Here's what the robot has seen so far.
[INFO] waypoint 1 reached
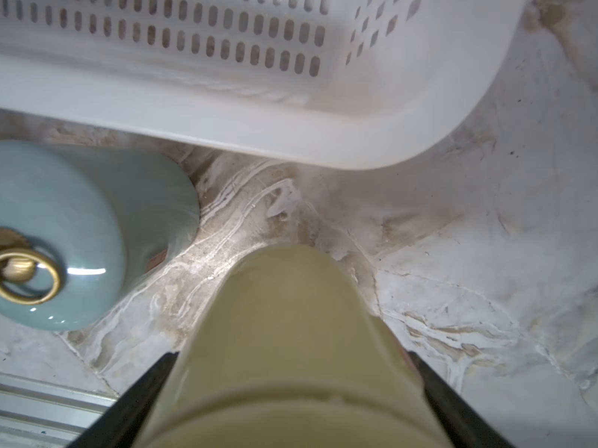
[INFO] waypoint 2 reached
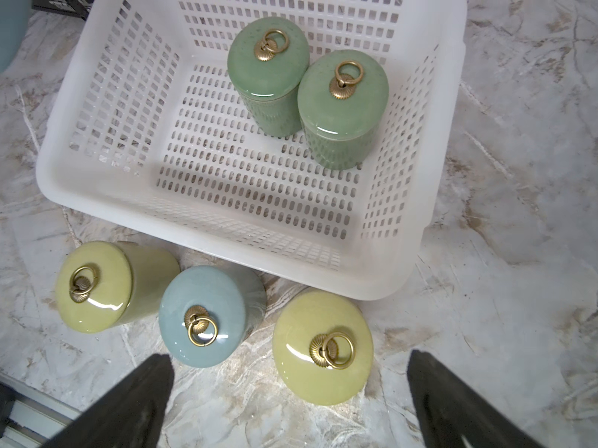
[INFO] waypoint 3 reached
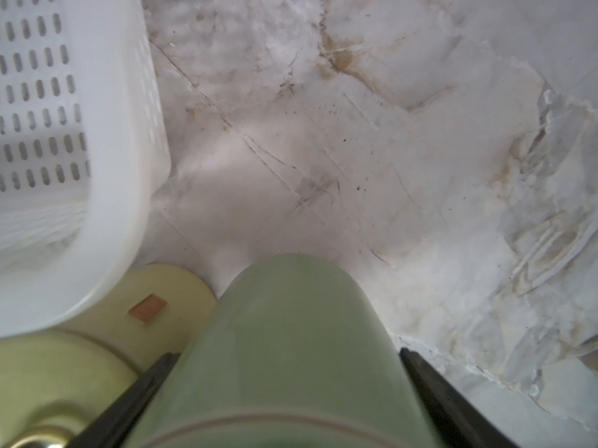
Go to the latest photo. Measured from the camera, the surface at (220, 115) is 0.155 meters away.
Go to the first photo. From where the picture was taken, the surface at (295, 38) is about 0.154 meters away.
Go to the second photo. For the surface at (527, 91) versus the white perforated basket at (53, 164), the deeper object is the surface at (527, 91).
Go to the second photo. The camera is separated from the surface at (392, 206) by 0.222 meters.
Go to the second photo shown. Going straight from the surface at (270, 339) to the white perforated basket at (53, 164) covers 0.271 meters.
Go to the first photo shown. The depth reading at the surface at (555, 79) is 0.160 meters.
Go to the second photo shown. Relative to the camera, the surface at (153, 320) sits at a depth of 0.304 meters.
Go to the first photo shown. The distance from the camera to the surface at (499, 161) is 0.171 meters.
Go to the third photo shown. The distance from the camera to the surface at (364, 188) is 0.165 meters.
